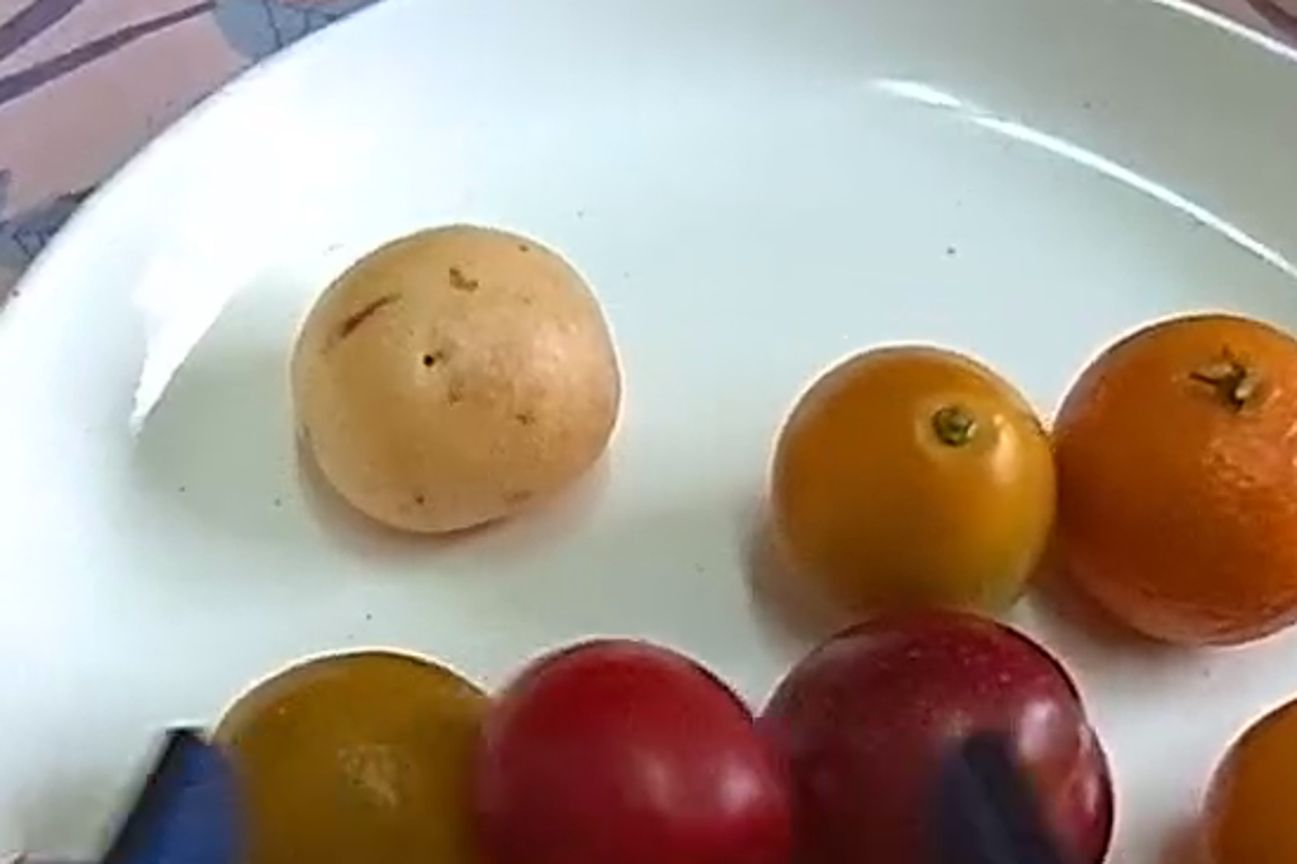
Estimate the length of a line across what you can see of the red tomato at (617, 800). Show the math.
Actual size ≈ 3.0 cm
Endpoints: (474, 800), (789, 800)
Size in pixels = 789 − 474 = 315 px
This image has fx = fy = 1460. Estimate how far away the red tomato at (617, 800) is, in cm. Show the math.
Distance = focal length × actual size ÷ size in pixels = 1460 × 3.0 ÷ 315 = 13.9 cm
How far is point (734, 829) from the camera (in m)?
0.130
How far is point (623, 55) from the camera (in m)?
0.241
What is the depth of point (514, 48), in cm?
23.6
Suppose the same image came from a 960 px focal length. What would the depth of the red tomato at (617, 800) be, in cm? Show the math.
Distance = focal length × actual size ÷ size in pixels = 960 × 3.0 ÷ 315 = 9.1 cm
